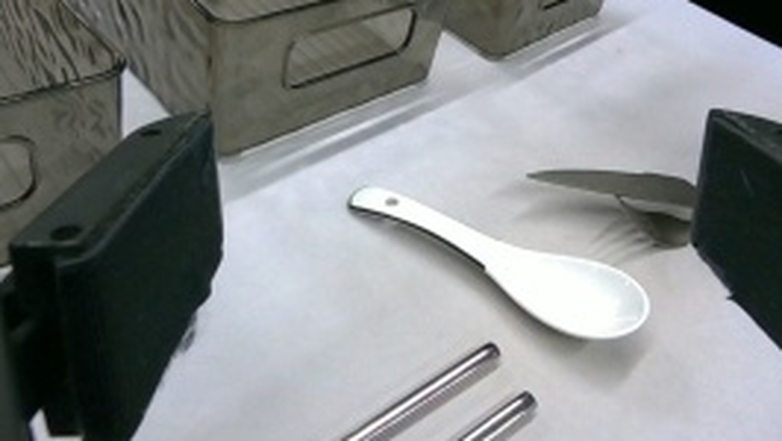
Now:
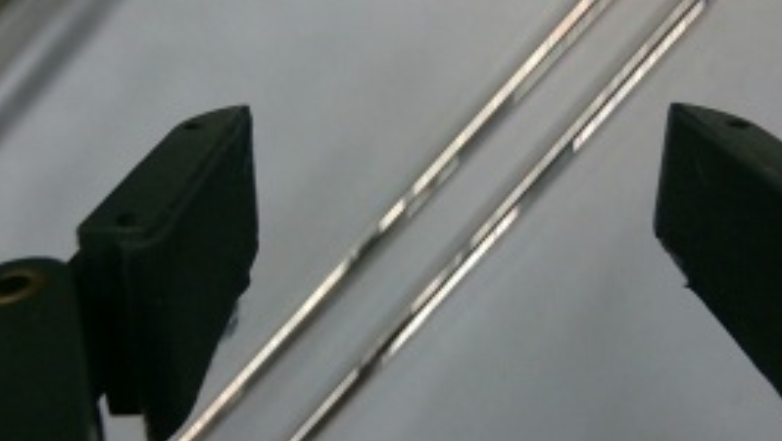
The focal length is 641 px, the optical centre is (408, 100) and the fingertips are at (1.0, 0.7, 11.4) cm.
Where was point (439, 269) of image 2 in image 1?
out of view
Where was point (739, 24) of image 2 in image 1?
[554, 437]
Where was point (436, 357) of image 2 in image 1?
out of view
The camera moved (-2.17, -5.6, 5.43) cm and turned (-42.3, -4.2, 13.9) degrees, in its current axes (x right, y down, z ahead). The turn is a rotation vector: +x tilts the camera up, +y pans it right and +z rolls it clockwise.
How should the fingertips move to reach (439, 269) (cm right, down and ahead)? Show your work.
Match in image 1: out of view, so can't triangulate
Depth by eye ~ 17.3 cm
Right of the camera = (x - centre x) * depth / focal length = (439 - 408) * 17.3 / 641 = 0.8 cm
Down from the camera = (y - centre y) * depth / focal length = (269 - 100) * 17.3 / 641 = 4.6 cm
Offset = (right, down, depth) - fingertips = (0.8, 4.6, 17.3) - (1.0, 0.7, 11.4) = (-0.2, 3.9, 5.9) cm
Between the fingers? no
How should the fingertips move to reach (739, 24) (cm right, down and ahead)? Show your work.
Match in image 1: (554, 437)
Lens distortion: small
With the camera's turn undone = (554, 437) rotated by (42.3, 4.2, -13.9) degrees = (610, -110)
Parallax in y = -110 - 24 = -134 px
Pixels from centre = -110 - 100 = -210 px
Depth = (focal length * move down - pixels from centre * move ahead) / parallax = (641 * (-5.6) - (-210) * 5.43) / (-134) = (-3589.6 - (-1140.3)) / (-134) = -2449.3 / (-134) = 18.3 cm
Right of the camera = (x - centre x) * depth / focal length = (739 - 408) * 18.3 / 641 = 9.4 cm
Down from the camera = (y - centre y) * depth / focal length = (24 - 100) * 18.3 / 641 = -2.2 cm
Offset = (right, down, depth) - fingertips = (9.4, -2.2, 18.3) - (1.0, 0.7, 11.4) = (8.4, -2.9, 6.9) cm
Between the fingers? no
